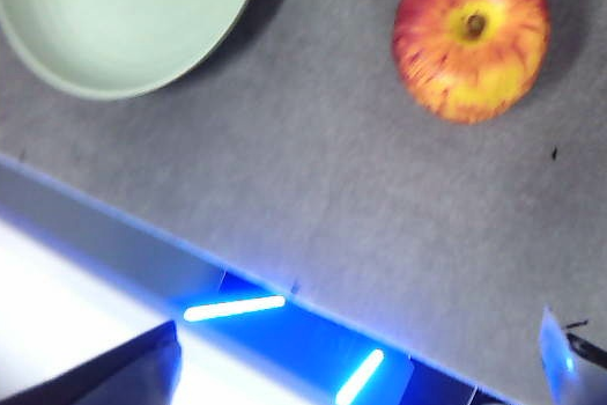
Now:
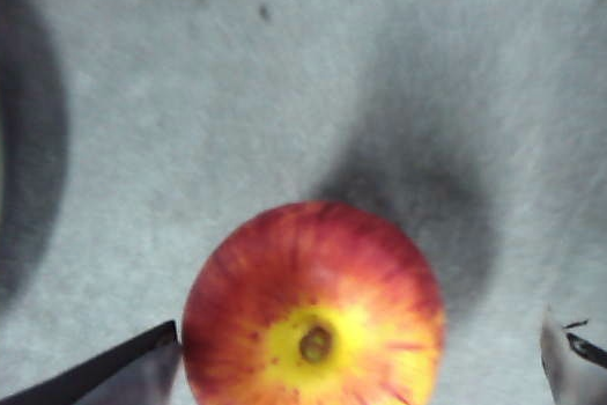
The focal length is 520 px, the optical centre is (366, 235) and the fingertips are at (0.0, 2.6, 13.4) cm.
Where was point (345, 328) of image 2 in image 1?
[495, 15]
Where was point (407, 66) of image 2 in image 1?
out of view
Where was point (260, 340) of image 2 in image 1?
[446, 15]
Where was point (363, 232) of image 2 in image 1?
out of view
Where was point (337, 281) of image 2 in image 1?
out of view
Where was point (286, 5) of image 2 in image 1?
out of view
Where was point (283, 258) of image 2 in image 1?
out of view
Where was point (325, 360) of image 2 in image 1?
[479, 36]
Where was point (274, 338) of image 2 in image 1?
[454, 15]
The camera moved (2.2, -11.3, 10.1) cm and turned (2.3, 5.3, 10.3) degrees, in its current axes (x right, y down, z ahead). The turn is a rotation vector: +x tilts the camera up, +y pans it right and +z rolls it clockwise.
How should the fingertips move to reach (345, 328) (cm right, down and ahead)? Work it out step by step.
Same point in image 1: (495, 15)
Lens distortion: small
Without the rotation = (495, 15) rotated by (-2.3, -5.3, -10.3) degrees = (406, 28)
Disparity in y = 28 - 328 = -300 px
Pixels from centre = 28 - 235 = -207 px
Depth = (focal length × move down - pixels from centre × move ahead) / disparity = (520 × (-11.3) - (-207) × 10.1) / (-300) = (-5876 - (-2090.7)) / (-300) = -3785.3 / (-300) = 12.6 cm
Right of the camera = (x - centre x) × depth / focal length = (345 - 366) × 12.6 / 520 = -0.5 cm
Down from the camera = (y - centre y) × depth / focal length = (328 - 235) × 12.6 / 520 = 2.3 cm
From the fingertips = (right, down, depth) - fingertips = (-0.5, 2.3, 12.6) - (0.0, 2.6, 13.4) = (-0.5, -0.3, -0.8) cm
Would closing now pinch that exact spot? yes
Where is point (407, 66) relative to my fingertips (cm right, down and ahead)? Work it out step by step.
Same point in image 1: out of view, so can't triangulate
Depth ≈ 18.2 cm
Right of the camera = (x - centre x) × depth / focal length = (407 - 366) × 18.2 / 520 = 1.4 cm
Down from the camera = (y - centre y) × depth / focal length = (66 - 235) × 18.2 / 520 = -5.9 cm
From the fingertips = (right, down, depth) - fingertips = (1.4, -5.9, 18.2) - (0.0, 2.6, 13.4) = (1.4, -8.5, 4.8) cm
Would closing now pinch that exact spot? no
